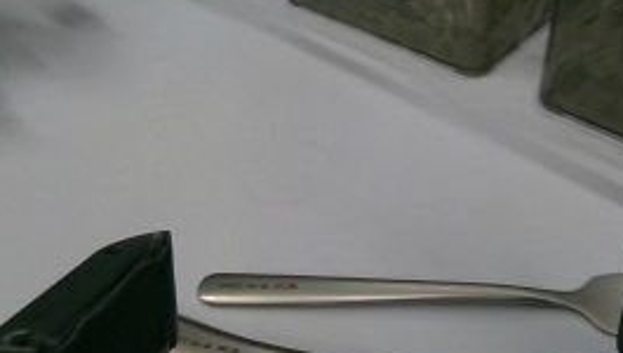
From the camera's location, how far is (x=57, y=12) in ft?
1.272

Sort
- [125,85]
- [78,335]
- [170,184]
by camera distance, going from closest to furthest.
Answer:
[78,335] → [170,184] → [125,85]

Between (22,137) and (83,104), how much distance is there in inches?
1.40

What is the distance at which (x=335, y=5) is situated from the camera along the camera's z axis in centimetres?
29.7

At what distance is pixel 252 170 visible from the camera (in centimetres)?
23.0

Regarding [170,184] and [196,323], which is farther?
[170,184]

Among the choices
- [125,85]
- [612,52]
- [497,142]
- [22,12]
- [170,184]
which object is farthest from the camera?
[22,12]

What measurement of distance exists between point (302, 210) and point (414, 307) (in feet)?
0.208

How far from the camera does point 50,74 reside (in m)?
0.326

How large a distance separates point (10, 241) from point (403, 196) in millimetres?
171

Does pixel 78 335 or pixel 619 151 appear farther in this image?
pixel 619 151

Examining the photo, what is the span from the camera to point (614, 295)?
0.507ft

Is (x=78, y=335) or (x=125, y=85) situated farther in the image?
(x=125, y=85)

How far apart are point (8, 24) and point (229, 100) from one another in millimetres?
220

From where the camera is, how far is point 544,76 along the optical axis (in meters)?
0.214

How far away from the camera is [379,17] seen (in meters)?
0.272

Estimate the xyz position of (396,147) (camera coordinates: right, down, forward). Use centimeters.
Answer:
(3.7, -1.3, 22.3)

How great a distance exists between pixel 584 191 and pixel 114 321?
0.176m

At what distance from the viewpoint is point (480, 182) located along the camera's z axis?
0.200m

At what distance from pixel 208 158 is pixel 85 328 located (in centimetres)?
18.4

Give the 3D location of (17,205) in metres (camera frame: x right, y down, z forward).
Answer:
(-0.136, 0.014, 0.245)

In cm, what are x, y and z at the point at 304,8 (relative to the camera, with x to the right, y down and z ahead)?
(-0.4, -10.3, 32.3)

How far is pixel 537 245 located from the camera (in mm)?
174
